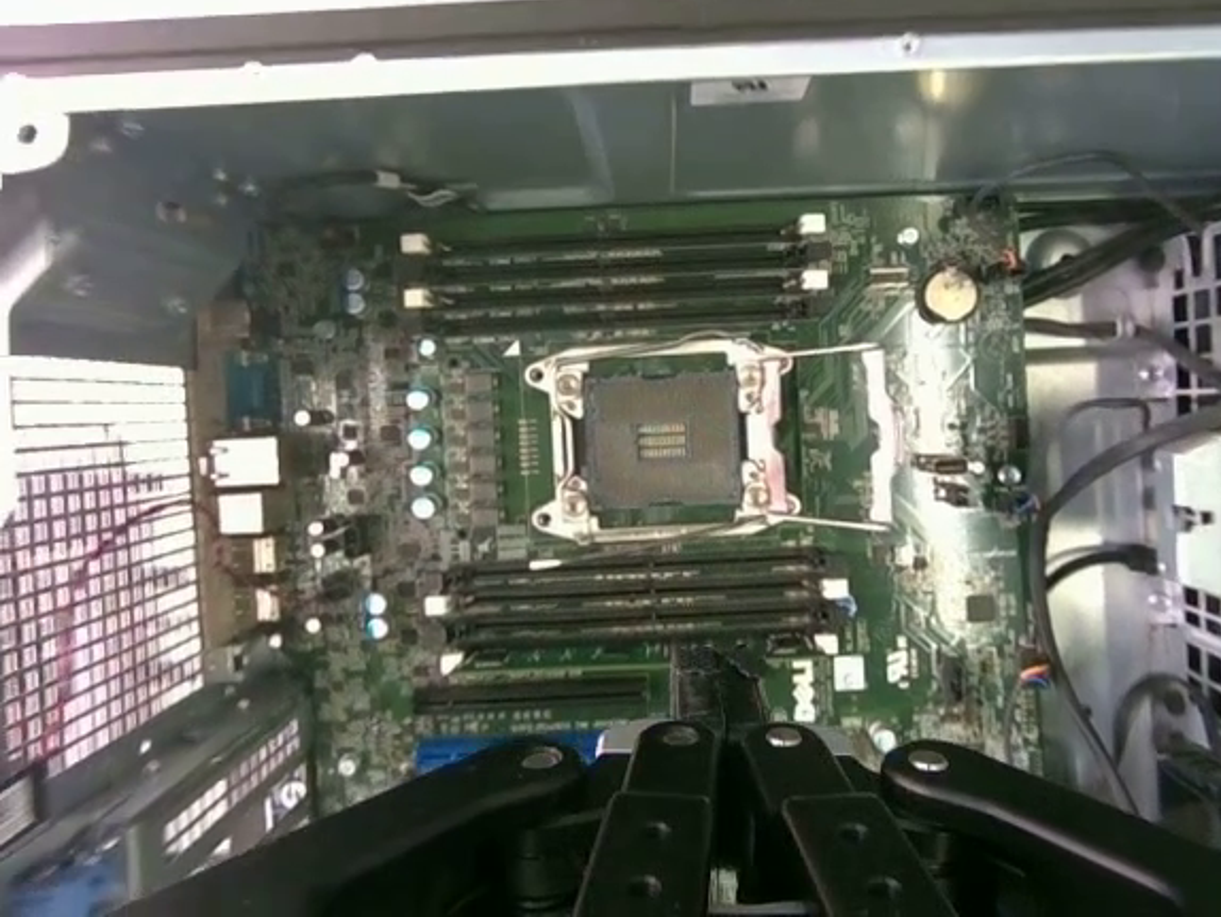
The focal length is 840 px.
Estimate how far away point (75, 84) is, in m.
0.176
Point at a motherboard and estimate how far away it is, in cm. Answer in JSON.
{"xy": [607, 454], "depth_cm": 32.3}
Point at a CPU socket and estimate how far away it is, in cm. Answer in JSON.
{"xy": [664, 443], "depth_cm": 32.3}
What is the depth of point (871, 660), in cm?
32.7
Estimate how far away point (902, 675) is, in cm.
32.7
